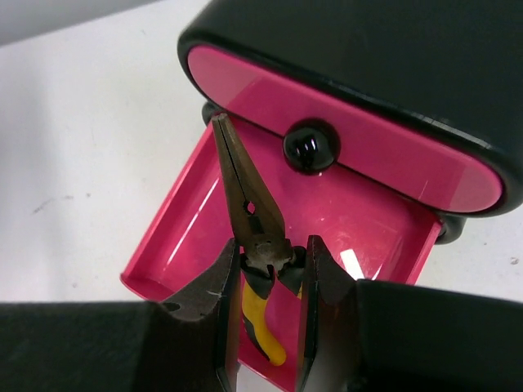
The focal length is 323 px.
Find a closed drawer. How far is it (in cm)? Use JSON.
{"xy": [245, 90], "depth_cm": 18.2}
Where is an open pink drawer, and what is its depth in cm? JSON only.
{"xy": [184, 221], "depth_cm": 25.2}
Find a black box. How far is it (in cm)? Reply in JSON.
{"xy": [368, 57], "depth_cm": 15.1}
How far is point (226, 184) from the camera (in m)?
0.13
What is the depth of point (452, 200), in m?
0.17
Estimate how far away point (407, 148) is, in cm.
15.1
